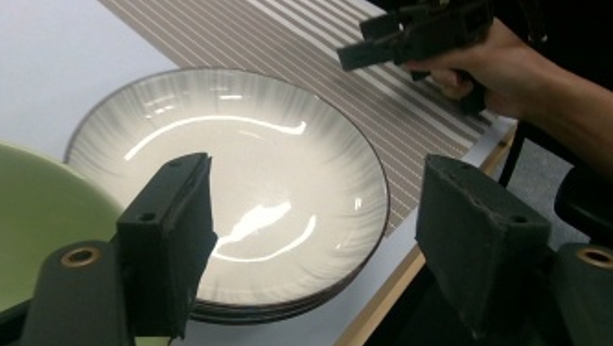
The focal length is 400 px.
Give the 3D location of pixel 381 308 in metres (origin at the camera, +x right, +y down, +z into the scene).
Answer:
(0.050, 0.091, 0.266)

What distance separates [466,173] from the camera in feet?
0.321

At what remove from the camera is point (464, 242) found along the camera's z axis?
8.7 centimetres

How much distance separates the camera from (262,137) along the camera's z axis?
299 mm

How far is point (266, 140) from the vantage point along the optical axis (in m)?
0.297

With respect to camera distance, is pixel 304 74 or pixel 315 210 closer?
pixel 315 210

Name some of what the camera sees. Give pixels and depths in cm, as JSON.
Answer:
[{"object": "white plate", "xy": [269, 153], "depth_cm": 29.2}]

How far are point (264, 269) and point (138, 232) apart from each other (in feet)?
0.530

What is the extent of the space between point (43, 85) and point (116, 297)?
11.97 inches

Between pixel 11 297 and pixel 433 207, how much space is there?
0.145 metres

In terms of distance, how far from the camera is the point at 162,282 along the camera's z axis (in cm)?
7.5

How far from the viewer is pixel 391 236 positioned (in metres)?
0.286

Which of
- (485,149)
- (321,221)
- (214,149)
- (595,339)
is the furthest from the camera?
(485,149)

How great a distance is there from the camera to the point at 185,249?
83 millimetres

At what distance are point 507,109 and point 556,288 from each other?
0.351 m

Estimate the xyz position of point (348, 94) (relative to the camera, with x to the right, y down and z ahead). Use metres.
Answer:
(0.040, -0.075, 0.390)

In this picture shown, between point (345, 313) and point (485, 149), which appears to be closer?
point (345, 313)

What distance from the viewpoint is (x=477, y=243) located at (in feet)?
0.269
